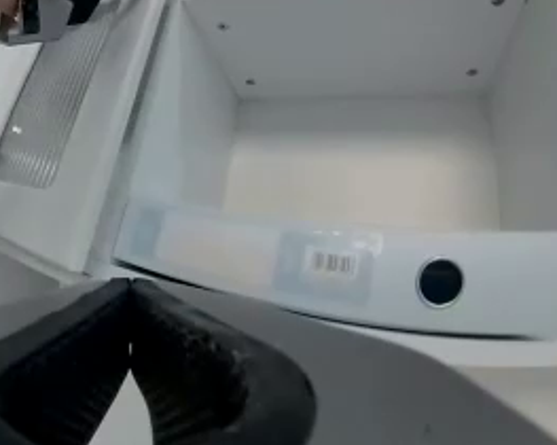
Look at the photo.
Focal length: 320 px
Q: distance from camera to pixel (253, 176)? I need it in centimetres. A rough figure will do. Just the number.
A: 51
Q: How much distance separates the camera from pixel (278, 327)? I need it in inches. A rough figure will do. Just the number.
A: 4
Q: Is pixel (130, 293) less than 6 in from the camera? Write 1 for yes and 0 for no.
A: 1
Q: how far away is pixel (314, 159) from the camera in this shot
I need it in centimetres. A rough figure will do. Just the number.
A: 50
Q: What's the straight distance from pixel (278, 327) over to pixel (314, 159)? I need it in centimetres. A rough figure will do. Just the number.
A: 43
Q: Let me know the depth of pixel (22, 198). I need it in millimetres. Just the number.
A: 269
